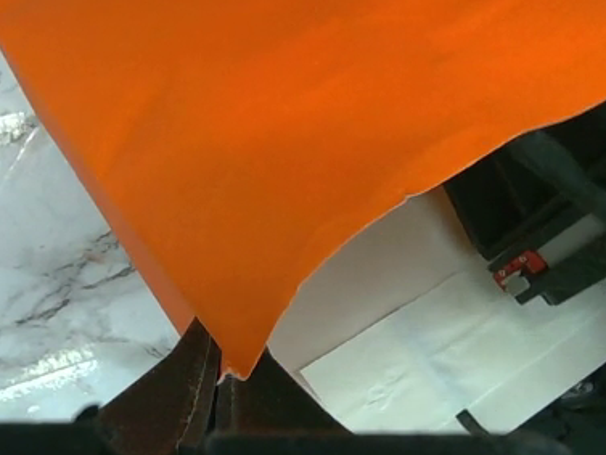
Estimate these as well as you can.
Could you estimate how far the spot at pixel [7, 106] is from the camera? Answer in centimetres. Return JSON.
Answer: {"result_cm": 32.9}
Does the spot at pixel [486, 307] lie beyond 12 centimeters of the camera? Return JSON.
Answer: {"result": true}
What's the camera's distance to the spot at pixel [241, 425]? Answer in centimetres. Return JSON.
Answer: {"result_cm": 7.8}
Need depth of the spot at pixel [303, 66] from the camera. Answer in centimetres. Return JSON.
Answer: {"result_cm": 16.6}
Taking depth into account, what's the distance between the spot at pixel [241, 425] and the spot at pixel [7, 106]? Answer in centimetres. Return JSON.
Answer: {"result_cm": 30.7}
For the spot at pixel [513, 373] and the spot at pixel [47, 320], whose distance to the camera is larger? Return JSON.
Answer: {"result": "spot at pixel [47, 320]"}
